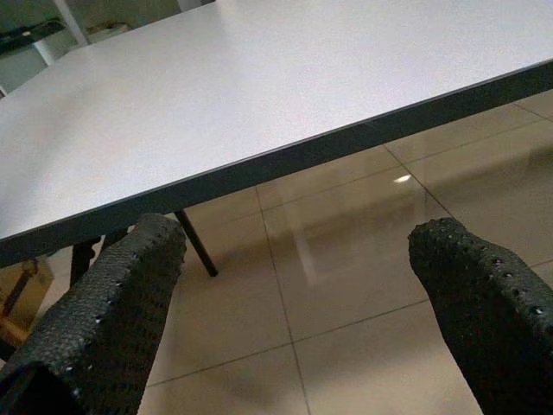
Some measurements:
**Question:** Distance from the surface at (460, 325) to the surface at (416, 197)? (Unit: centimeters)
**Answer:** Roughly 111.2 cm

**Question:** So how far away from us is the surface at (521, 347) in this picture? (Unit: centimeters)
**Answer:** Roughly 6.2 cm

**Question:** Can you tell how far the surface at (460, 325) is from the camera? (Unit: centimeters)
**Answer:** Roughly 7.9 cm

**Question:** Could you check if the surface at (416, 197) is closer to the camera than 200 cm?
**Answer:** Yes

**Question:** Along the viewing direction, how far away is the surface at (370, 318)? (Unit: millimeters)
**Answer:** Roughly 850 mm

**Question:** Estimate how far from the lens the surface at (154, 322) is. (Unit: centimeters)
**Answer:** Roughly 7.9 cm

